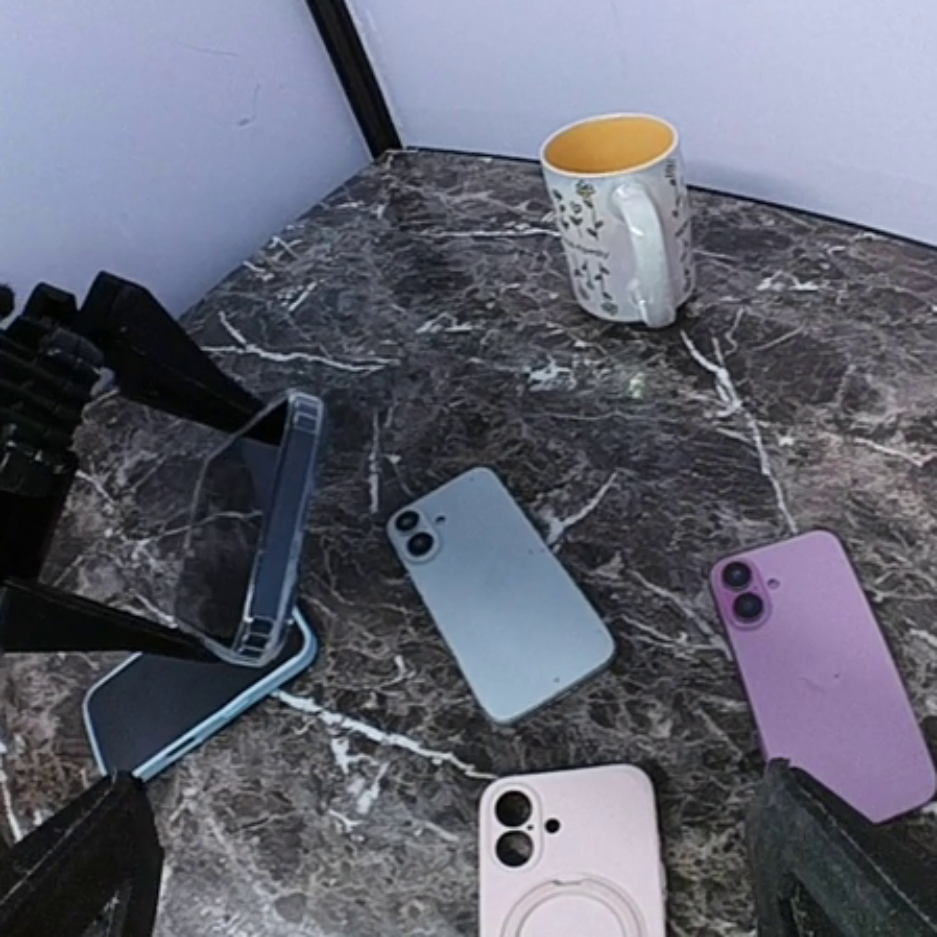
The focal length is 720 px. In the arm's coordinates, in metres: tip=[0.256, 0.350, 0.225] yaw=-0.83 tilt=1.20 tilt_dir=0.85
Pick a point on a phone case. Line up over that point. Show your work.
Phone case: pixel (585, 894)
Where the gripper would land: (592, 924)
Gap right in the image ~ -0.003 m
Gap up in the image ~ 0.013 m
Image right, in the arm's axes = (cos(yaw), sin(yaw)) = (cos(-0.83), sin(-0.83)) = (0.675, -0.738)
Image up, in the arm's axes = (-sin(yaw), cos(yaw)) = (0.738, 0.675)
Move = gap right * image right + gap up * image up = -0.003 * (0.675, -0.738) + 0.013 * (0.738, 0.675) = (0.008, 0.011) m
Goal = tip + move = (0.256, 0.350) + (0.008, 0.011) = (0.264, 0.361) m
Distance to move = sqrt(0.008**2 + 0.011**2) = 0.014 m
Lined up before moving (within 0.02 m)? 0.014 < 0.02, so yes
